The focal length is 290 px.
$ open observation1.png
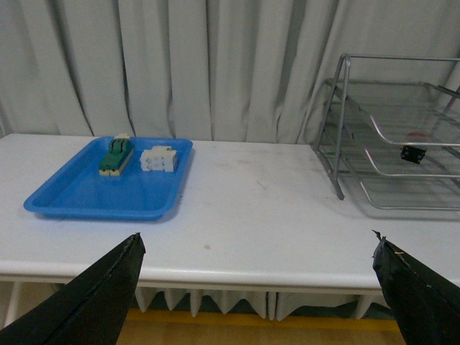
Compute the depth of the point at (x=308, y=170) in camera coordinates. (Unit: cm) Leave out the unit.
69.0

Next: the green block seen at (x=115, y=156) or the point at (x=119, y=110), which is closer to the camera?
green block seen at (x=115, y=156)

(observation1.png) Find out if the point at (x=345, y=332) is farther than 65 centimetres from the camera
Yes.

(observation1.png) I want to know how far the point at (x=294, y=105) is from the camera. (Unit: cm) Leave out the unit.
73.8

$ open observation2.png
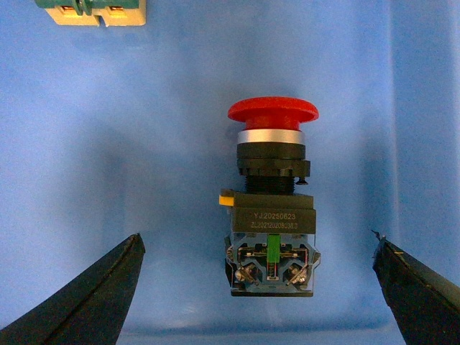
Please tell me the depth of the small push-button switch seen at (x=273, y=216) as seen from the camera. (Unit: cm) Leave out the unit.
10.2

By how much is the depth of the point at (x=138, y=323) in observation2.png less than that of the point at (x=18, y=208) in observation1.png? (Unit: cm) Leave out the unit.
41.2

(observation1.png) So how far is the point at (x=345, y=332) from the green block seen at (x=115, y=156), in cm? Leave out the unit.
109.2

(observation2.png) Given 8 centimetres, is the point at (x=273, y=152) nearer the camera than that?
No.

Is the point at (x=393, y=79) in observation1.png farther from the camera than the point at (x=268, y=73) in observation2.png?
Yes.

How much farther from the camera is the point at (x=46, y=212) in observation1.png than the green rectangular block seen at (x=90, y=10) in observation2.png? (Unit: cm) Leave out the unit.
36.5

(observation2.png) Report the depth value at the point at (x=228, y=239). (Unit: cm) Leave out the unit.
11.1

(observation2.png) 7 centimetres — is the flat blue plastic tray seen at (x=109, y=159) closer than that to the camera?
No.

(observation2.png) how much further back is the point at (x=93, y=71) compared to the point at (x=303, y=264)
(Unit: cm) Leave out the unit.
3.4

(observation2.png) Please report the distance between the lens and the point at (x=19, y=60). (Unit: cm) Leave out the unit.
13.5

